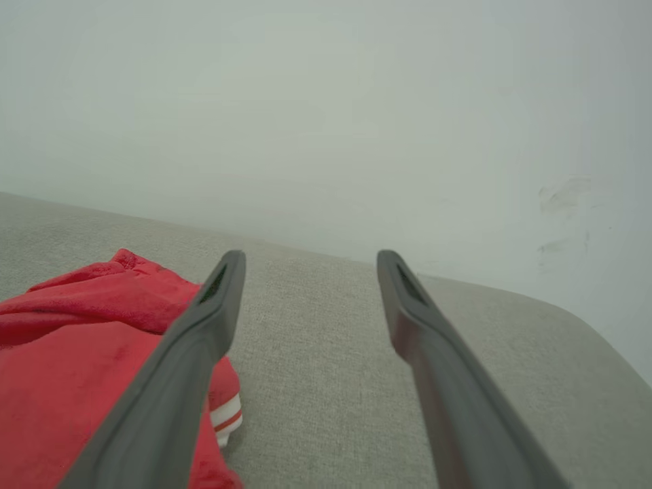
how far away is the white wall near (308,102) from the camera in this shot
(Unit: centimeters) 54.6 centimeters
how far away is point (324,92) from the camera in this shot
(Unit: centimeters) 53.8 centimeters
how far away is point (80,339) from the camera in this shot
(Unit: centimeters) 17.3 centimeters
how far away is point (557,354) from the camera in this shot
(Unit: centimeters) 35.5 centimeters
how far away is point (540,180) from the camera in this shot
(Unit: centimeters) 56.7 centimeters
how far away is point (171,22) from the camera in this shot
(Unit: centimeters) 51.4 centimeters
